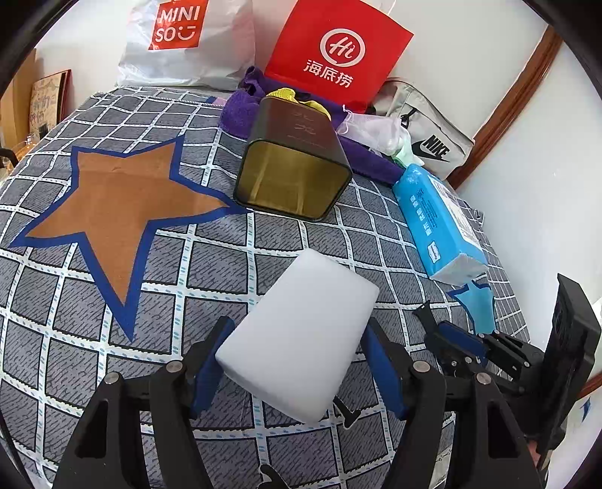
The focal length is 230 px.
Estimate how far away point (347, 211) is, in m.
0.230
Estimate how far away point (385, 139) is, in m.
0.335
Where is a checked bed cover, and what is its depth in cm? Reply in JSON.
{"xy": [226, 263], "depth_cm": 14.2}
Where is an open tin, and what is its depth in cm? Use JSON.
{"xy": [294, 166], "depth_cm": 15.2}
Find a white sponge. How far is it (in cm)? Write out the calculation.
Pixel: (301, 339)
Endpoints: (254, 305), (351, 361)
Apparent size = sqrt((351 - 254)**2 + (361 - 305)**2) = 112 px
True size ~ 4.9 cm
Distance = focal length * true size / apparent size = 230 * 4.9 / 112 = 10.1 cm
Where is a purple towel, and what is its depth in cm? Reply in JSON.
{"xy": [241, 113], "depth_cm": 21.4}
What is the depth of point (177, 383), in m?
0.064
